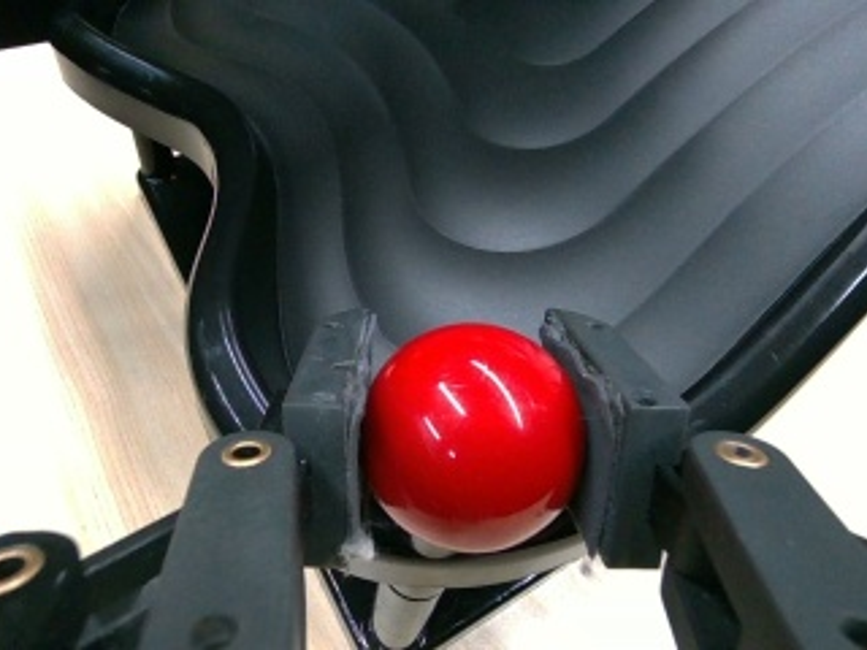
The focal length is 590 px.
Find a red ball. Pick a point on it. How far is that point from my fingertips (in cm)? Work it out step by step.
Where the fingertips would meet: pixel (452, 358), depth ~ 11.2 cm
Red ball: pixel (472, 426), depth ~ 7.5 cm
Forward = object depth - fingertip depth = 7.5 - 11.2 = -3.7 cm
Right of the fingertips ~ 0.0 cm
Down from the fingertips ~ 0.6 cm
Straight-line distance = sqrt(forward**2 + right**2 + down**2) = sqrt((-3.7)**2 + 0.0**2 + 0.6**2) = 3.7 cm
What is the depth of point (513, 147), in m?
0.148
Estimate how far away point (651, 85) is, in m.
0.142
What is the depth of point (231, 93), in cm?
18.0
